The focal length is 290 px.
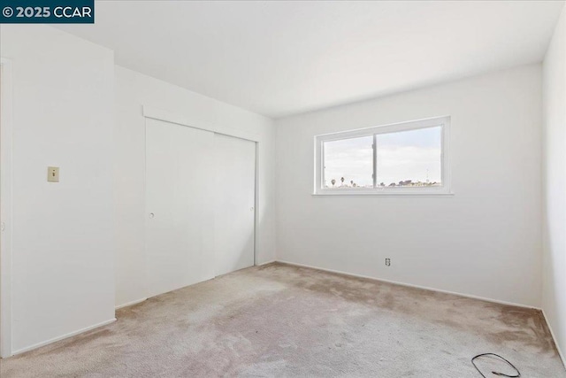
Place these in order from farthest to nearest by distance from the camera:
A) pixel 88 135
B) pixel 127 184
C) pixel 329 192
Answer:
pixel 329 192 → pixel 127 184 → pixel 88 135

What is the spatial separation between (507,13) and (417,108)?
1526 millimetres

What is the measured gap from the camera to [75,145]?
94.7 inches

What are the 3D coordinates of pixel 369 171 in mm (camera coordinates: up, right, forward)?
(253, 1233, 4133)

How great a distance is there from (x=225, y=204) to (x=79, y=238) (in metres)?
2.05

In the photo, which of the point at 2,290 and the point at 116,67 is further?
the point at 116,67

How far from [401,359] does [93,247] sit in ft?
8.58

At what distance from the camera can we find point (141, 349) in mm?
2137

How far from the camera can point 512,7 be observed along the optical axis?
2027 mm

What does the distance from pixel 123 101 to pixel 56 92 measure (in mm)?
718

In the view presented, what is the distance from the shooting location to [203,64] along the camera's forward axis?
2.90 m

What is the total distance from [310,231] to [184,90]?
2.72 m

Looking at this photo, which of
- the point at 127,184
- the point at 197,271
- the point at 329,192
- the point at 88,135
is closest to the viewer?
the point at 88,135

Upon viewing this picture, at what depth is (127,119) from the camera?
303 centimetres

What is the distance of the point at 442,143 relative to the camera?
350cm

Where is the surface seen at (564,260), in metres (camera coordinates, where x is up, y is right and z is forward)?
(-0.49, 1.92, 1.97)

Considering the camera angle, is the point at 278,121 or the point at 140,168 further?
the point at 278,121

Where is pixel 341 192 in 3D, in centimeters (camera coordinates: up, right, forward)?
(-5, 87, 430)

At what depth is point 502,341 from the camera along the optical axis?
227 cm

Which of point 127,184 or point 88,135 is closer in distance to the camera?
point 88,135

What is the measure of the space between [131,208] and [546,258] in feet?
13.3

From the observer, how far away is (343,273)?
166 inches

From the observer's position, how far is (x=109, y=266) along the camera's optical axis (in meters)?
2.61
